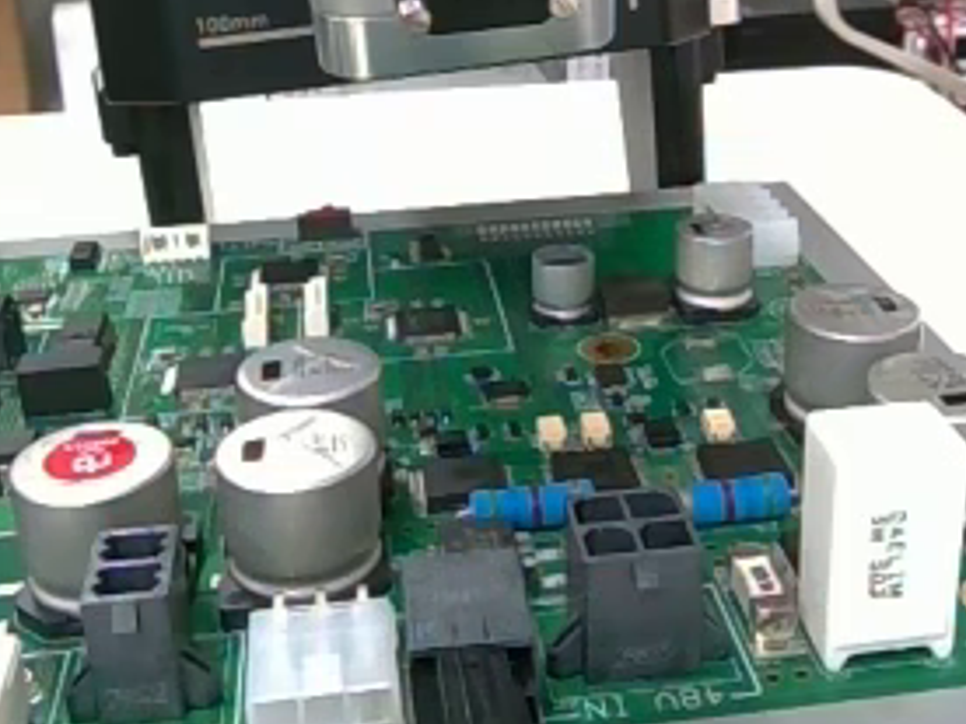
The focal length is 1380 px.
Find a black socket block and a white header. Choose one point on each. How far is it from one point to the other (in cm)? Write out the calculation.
Black socket block: pixel (635, 575), depth ≈ 14.8 cm
White header: pixel (323, 687), depth ≈ 13.7 cm
Difference in the image plane ≈ 3.3 cm
Depth difference = 14.8 − 13.7 = 1.1 cm
Straight-line distance = √(difference in the image plane² + depth difference²) = √(3.3² + 1.1²) = 3.5 cm
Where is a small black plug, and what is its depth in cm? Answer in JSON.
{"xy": [470, 662], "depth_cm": 13.3}
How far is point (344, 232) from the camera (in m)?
0.269
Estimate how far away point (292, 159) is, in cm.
75.6
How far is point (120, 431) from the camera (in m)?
0.169
